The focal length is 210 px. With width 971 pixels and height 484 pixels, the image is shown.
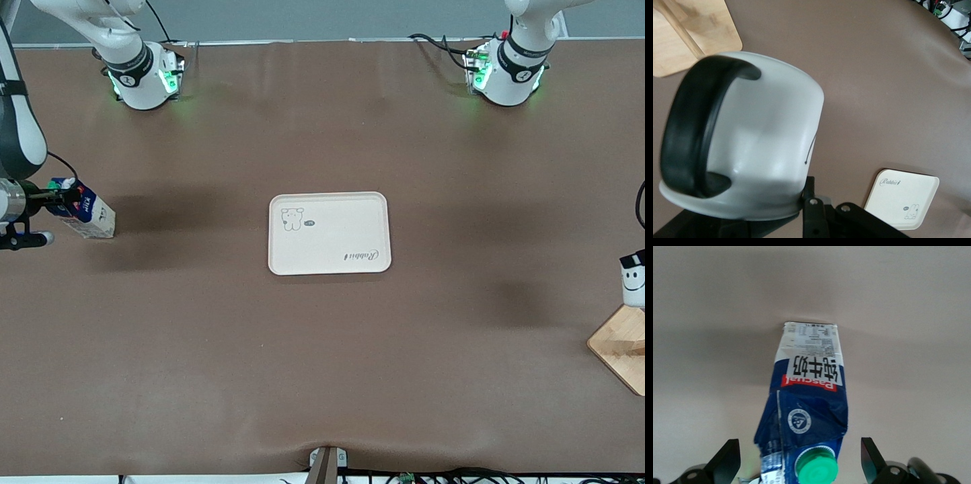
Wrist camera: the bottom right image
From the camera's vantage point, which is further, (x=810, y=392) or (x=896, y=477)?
(x=810, y=392)

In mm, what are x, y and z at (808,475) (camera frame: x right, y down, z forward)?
(-3, 79, 145)

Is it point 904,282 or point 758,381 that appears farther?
point 758,381

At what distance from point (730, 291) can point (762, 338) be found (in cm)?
7.7

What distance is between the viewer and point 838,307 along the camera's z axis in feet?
0.934

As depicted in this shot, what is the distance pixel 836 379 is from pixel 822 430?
5.2 centimetres

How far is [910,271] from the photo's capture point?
26.0 centimetres

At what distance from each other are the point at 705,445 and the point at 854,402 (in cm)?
33.7

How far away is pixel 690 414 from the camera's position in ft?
1.295

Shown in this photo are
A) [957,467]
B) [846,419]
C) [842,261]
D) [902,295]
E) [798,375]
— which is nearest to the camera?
[846,419]

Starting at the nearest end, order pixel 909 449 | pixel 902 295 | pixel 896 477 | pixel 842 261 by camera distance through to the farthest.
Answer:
pixel 896 477
pixel 842 261
pixel 902 295
pixel 909 449

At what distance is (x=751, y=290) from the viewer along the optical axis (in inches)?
10.69

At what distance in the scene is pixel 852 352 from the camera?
0.324 meters

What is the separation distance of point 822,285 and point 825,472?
0.219 m

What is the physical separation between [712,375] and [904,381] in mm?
330

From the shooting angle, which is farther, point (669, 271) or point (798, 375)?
point (669, 271)

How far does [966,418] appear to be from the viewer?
16.19 inches

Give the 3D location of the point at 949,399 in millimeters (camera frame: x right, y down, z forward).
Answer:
(259, 65, 381)

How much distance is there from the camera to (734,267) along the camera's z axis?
25.6 cm

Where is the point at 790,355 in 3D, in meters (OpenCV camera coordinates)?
(-0.022, -0.010, 0.213)

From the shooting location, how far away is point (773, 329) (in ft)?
0.989

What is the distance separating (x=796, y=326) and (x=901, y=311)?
149mm

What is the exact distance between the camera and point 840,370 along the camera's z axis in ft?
0.660
